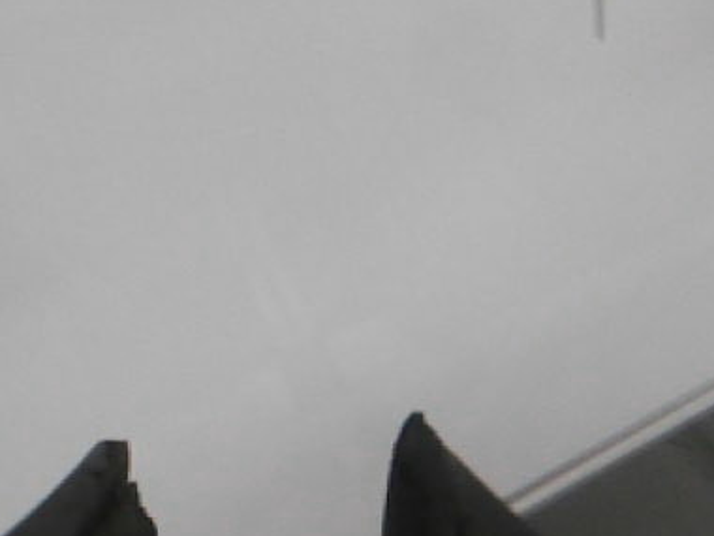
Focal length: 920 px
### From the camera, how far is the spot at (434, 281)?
43.3 cm

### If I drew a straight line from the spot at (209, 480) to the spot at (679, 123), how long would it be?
28.4 cm

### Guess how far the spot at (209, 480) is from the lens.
40.9 cm

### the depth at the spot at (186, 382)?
38.9 cm

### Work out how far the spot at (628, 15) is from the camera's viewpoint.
43.5 cm

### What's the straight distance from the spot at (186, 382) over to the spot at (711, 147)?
28.8 cm

